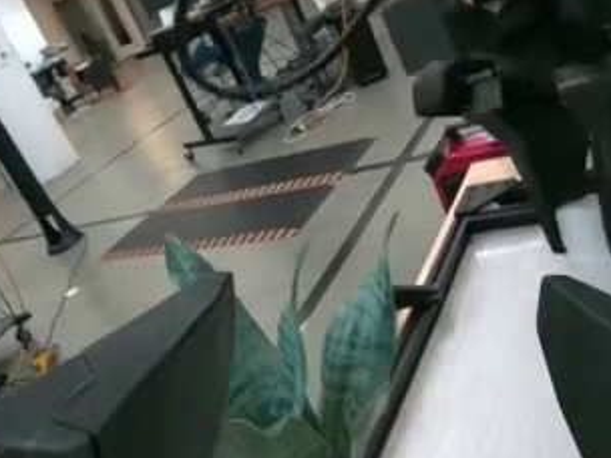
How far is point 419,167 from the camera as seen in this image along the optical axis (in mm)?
2967

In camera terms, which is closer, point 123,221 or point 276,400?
point 276,400

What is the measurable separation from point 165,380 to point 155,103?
5512mm

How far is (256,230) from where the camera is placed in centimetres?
311.6

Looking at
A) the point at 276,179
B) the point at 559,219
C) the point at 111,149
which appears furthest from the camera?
the point at 111,149

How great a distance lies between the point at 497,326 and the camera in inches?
21.62

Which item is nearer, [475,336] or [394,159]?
[475,336]

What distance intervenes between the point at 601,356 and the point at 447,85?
24.1 cm

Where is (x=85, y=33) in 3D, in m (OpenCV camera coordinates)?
(-1.738, -1.553, 5.117)

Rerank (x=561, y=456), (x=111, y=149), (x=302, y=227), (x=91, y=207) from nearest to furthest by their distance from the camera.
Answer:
(x=561, y=456)
(x=302, y=227)
(x=91, y=207)
(x=111, y=149)

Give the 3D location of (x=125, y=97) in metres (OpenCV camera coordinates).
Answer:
(-1.497, -1.104, 5.432)

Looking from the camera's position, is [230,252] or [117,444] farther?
[230,252]

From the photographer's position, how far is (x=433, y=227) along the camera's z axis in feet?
8.068

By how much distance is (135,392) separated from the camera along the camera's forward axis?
0.068m

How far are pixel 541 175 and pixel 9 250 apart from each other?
4.489 m

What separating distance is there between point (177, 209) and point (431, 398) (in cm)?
341.0

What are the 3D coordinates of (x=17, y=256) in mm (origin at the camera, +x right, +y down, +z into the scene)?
(-1829, 166, 4219)

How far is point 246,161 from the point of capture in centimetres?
404.1

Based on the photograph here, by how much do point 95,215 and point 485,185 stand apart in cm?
380.9

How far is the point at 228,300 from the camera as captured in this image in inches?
4.00

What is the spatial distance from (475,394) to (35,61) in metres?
5.163

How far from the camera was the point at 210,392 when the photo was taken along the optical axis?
0.093 metres

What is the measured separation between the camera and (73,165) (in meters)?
5.120
